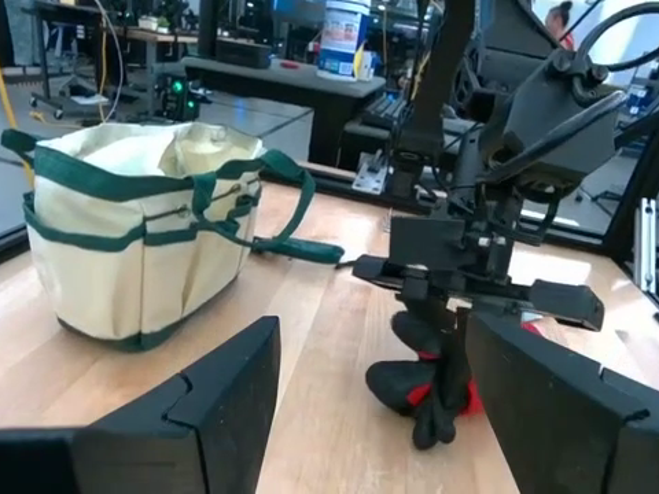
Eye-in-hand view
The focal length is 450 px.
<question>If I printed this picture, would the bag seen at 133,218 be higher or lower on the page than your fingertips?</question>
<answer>higher</answer>
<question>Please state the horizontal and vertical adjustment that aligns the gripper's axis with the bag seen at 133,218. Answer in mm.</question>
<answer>139 mm left / 24 mm down</answer>
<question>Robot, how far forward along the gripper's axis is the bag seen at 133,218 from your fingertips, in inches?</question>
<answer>7.2 in</answer>
